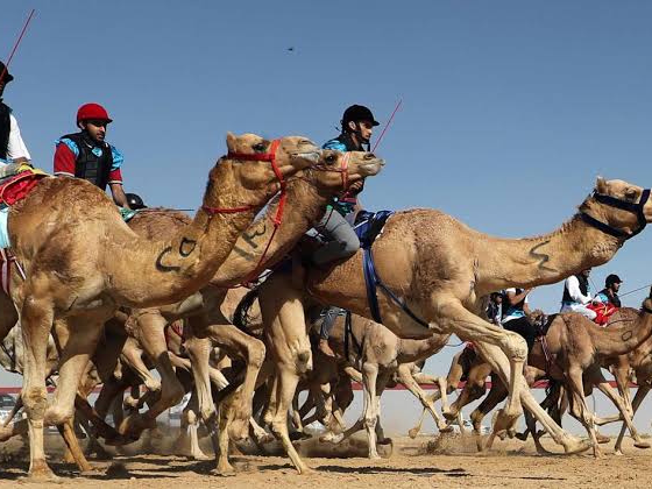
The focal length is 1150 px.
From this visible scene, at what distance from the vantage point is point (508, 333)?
404 inches

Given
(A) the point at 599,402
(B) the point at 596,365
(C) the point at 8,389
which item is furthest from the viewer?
(C) the point at 8,389

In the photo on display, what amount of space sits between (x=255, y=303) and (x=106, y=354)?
3719 millimetres

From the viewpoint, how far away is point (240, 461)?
11.9m

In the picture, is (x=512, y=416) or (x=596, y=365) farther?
(x=596, y=365)

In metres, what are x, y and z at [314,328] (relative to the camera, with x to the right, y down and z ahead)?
(-0.16, 1.23, 16.85)

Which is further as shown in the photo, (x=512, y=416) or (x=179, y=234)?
(x=512, y=416)

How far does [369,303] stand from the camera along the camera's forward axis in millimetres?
11337

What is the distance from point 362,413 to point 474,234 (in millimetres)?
3574

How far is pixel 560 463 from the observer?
13.0 meters

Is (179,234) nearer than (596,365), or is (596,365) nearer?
(179,234)

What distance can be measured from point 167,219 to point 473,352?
9.19 meters

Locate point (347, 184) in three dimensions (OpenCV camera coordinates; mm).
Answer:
(189, -525, 10108)

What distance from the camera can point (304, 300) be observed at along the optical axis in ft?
39.6

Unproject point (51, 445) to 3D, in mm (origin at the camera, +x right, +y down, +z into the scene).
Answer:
(-3540, 2594, 14987)

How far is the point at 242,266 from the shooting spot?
1023 cm

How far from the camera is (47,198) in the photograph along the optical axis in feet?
30.1

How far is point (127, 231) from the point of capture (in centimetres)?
897

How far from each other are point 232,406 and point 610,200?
13.6ft

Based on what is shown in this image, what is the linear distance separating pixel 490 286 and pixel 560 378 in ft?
23.4

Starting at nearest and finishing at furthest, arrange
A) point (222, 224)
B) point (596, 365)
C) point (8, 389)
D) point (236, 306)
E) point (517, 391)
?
point (222, 224)
point (517, 391)
point (236, 306)
point (596, 365)
point (8, 389)

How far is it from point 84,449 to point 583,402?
6.90 meters

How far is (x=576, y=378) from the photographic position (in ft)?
55.2
